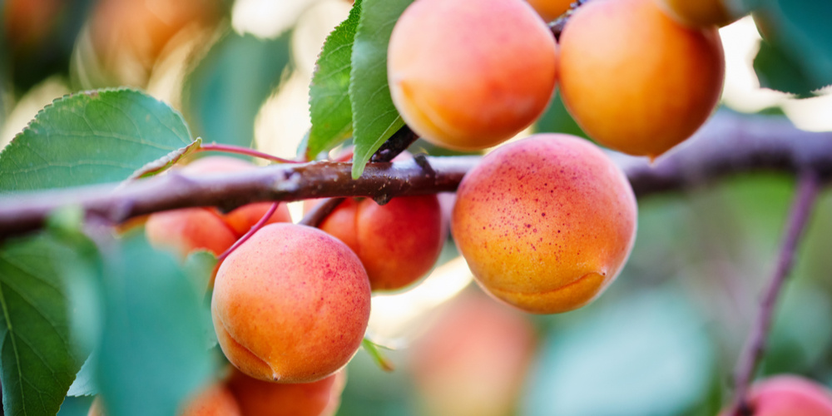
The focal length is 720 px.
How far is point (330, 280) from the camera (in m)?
0.174
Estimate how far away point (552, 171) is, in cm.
18.3
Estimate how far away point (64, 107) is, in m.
0.190
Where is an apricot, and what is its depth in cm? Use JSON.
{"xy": [546, 222], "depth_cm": 17.7}
